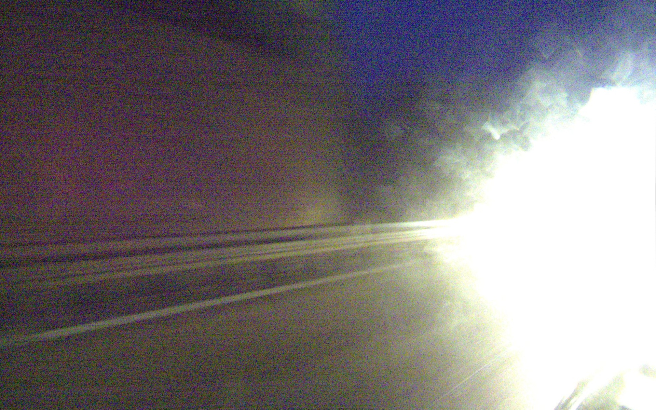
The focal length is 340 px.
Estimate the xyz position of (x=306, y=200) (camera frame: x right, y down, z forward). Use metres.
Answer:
(-0.40, -0.03, 8.03)

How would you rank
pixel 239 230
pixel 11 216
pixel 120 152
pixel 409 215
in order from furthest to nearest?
pixel 409 215
pixel 239 230
pixel 120 152
pixel 11 216

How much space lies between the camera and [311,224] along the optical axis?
26.5 feet

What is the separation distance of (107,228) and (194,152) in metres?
1.89

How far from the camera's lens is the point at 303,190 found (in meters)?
7.98

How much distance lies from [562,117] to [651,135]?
41.9 meters

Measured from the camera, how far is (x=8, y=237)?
461 cm

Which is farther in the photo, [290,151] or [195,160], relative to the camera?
[290,151]

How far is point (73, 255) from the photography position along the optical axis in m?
4.83

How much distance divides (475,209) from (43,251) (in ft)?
60.9

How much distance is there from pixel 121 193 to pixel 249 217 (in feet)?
7.80

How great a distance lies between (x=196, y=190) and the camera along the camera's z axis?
20.7 ft

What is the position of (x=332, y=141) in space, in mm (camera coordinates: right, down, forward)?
(299, -1871, 11110)

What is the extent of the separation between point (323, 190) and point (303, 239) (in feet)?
7.37

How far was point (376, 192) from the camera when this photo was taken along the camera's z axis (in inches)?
589

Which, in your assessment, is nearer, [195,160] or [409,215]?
[195,160]

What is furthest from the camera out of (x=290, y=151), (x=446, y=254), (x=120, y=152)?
(x=446, y=254)

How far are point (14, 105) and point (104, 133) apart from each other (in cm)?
109

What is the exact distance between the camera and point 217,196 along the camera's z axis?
659 cm

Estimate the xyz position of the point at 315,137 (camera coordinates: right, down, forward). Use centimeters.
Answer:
(-20, -153, 847)

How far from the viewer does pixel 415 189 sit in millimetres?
17904

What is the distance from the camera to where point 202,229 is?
623 centimetres

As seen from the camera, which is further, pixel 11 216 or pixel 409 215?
pixel 409 215
